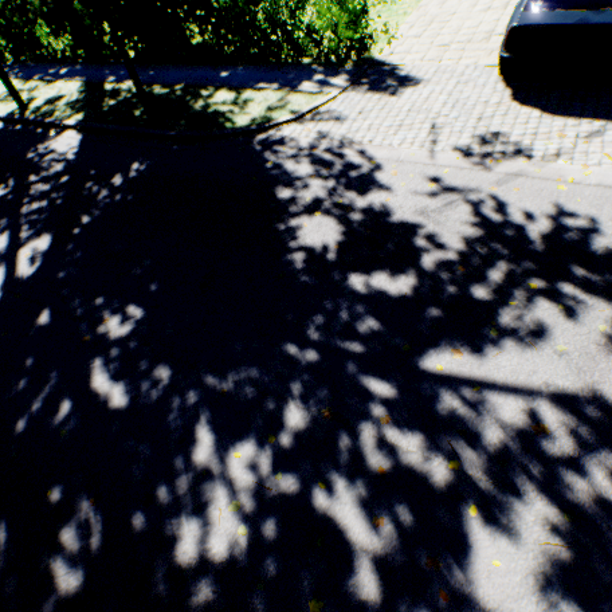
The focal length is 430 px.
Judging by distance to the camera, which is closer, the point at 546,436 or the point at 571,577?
the point at 571,577

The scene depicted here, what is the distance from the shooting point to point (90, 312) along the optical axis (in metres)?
5.83

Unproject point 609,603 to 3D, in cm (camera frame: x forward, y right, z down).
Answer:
(308, 212, 208)

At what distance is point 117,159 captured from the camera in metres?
8.68

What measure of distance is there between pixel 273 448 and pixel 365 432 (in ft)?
2.98

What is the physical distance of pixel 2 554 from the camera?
3935mm

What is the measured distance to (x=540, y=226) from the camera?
18.0 ft

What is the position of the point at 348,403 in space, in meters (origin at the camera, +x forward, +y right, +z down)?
(4.35, 0.43, 0.98)

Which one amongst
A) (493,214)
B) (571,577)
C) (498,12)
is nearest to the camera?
(571,577)

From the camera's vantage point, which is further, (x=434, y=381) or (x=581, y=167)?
(x=581, y=167)

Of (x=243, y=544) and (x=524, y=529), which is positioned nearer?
(x=524, y=529)

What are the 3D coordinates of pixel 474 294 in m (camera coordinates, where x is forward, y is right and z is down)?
(4.97, 1.93, -0.13)

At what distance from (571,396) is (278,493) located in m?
2.84

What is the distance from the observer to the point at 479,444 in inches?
153

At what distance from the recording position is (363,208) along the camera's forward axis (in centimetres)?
629

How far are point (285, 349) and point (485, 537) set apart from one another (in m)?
2.57

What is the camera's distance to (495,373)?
431 cm

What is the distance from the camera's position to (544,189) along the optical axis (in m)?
5.90

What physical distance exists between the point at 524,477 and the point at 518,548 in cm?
56

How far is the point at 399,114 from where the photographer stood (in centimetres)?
779

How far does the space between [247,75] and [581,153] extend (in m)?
7.30

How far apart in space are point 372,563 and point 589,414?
2.33 meters

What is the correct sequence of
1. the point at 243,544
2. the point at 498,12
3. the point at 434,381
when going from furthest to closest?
the point at 498,12 > the point at 434,381 > the point at 243,544
